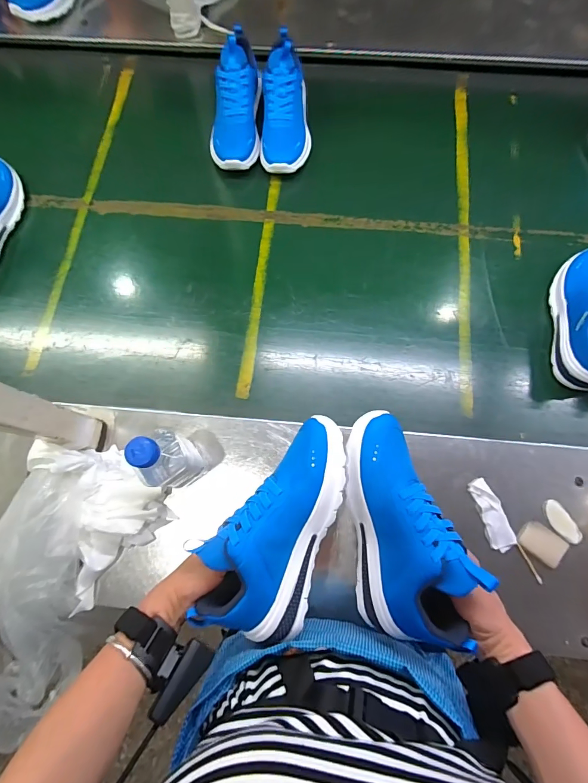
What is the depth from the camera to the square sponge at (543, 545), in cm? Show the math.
Edges: (521, 529), (563, 558)
True span parallel to the image plane ~ 6.9 cm
Span in the image = sqrt((563 - 521)**2 + (558 - 529)**2) = 51 px
Focal length ~ 380 px
Depth = focal length * true span / span in the image = 380 * 6.9 / 51 = 51.4 cm
